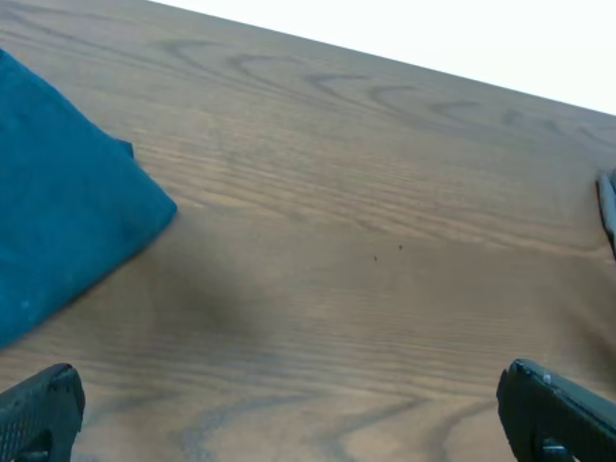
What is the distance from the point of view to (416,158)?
593mm

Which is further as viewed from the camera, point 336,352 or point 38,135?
point 336,352

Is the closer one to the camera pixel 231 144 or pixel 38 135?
pixel 38 135

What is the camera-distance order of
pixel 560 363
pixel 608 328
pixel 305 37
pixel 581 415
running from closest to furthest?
pixel 581 415, pixel 560 363, pixel 608 328, pixel 305 37

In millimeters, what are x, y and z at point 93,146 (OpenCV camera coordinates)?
(-175, -69, 352)

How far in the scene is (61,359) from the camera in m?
0.329

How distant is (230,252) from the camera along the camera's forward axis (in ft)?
1.399

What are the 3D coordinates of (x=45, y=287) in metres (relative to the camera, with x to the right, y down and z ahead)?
(-0.189, 0.041, 0.309)

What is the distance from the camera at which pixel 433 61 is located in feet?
2.375

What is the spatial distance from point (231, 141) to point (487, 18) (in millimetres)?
447

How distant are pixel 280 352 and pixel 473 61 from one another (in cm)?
59.1

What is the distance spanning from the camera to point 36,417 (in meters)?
0.077

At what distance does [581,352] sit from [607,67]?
1.717 ft

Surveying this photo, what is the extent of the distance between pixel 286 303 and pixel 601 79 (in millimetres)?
715

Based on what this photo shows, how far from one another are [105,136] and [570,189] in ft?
2.075

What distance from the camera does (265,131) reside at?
0.534 meters

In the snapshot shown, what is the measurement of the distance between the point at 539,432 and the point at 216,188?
413mm

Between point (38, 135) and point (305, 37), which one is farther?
point (305, 37)

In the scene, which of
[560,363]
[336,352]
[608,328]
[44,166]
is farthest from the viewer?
[608,328]

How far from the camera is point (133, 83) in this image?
0.511m

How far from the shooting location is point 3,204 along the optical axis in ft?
1.006

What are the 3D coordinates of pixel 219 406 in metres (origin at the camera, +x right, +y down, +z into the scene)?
(-0.070, 0.139, 0.346)

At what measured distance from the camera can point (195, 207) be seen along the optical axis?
1.454 ft
